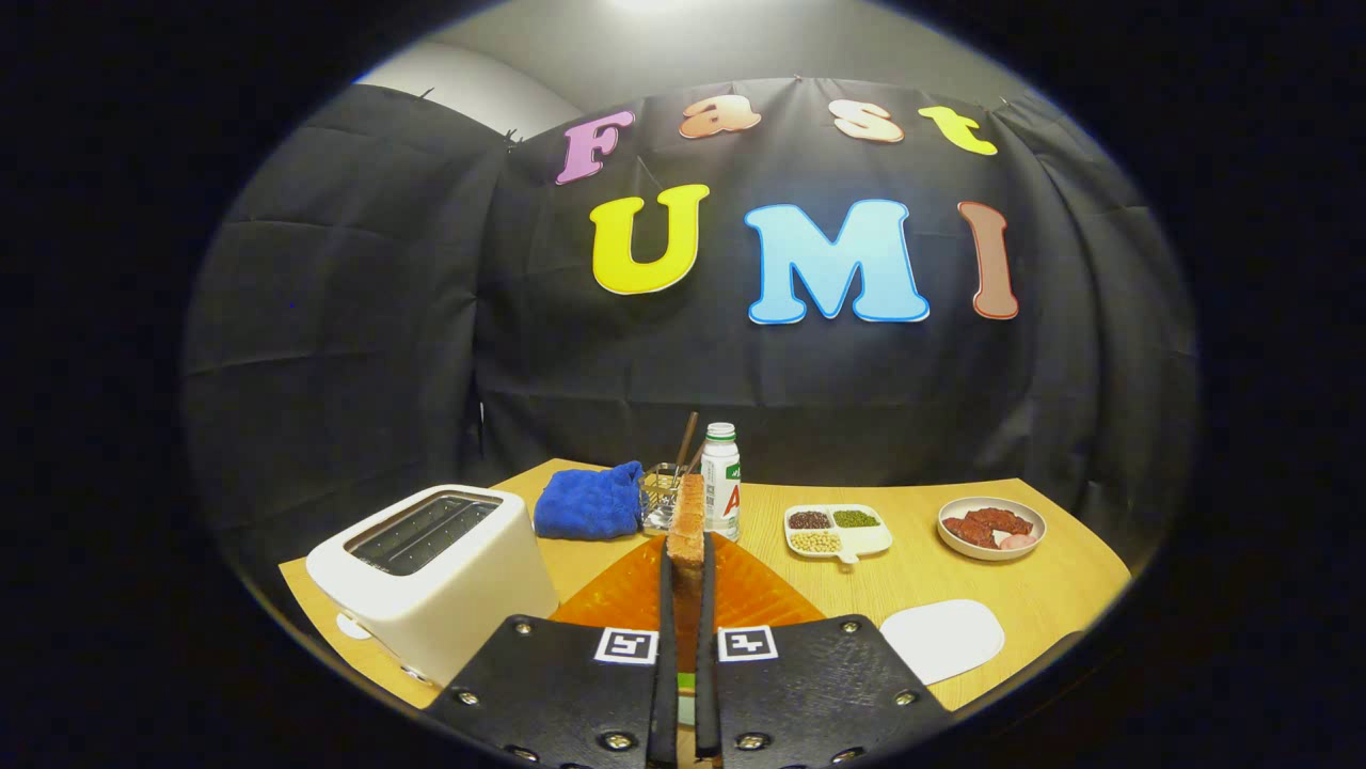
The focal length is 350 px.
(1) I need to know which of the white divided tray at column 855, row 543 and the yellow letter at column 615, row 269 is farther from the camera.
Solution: the yellow letter
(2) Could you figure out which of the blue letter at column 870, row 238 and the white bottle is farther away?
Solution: the blue letter
